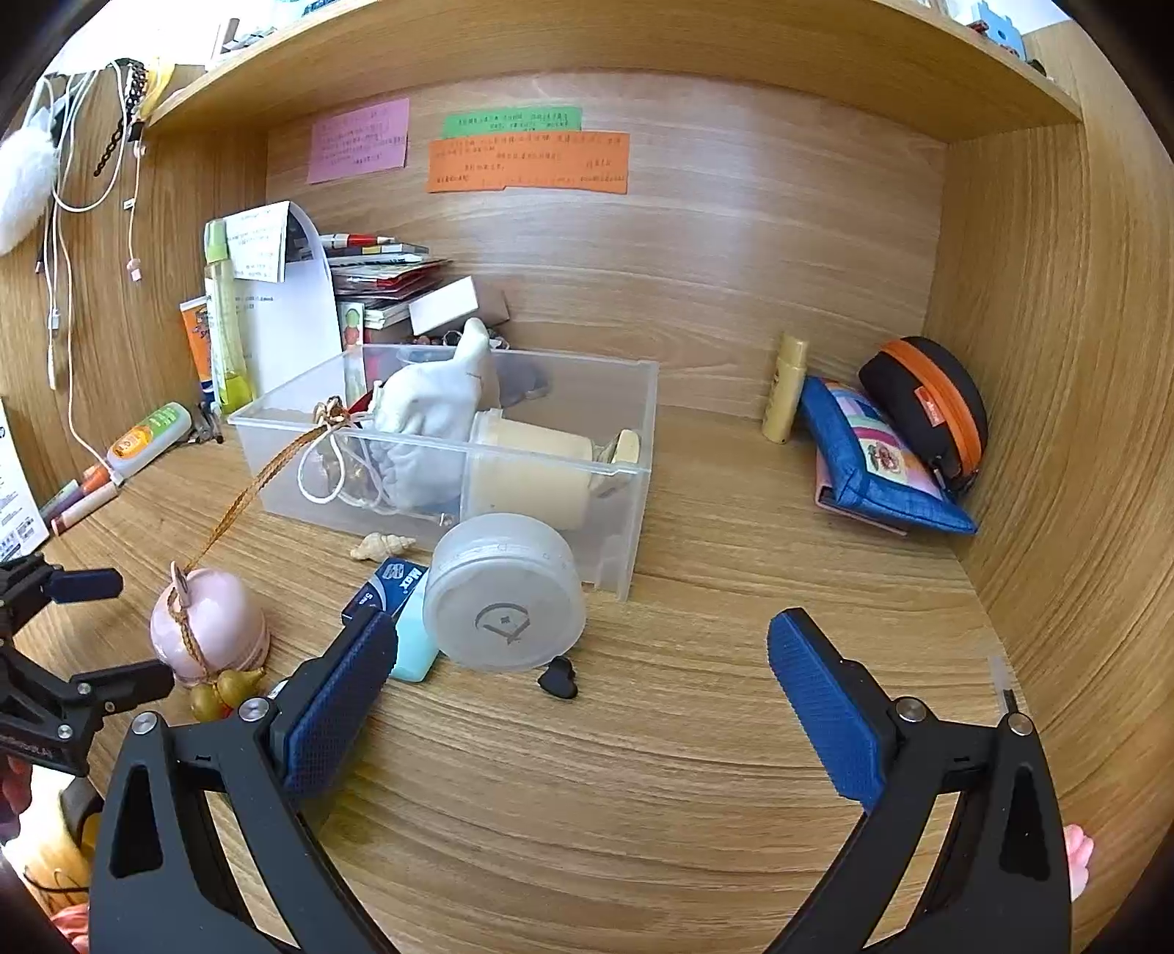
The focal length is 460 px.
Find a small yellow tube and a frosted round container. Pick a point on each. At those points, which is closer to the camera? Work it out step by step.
Small yellow tube: at (782, 390), depth ≈ 37.5 cm
Frosted round container: at (507, 595), depth ≈ 16.4 cm
Depths: 16.4 < 37.5
Answer: frosted round container
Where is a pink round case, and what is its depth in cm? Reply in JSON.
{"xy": [210, 628], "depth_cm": 14.7}
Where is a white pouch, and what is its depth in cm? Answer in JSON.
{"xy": [430, 415], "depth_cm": 23.4}
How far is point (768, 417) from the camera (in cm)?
40.2
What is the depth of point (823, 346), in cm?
38.8
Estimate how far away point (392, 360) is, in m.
0.353
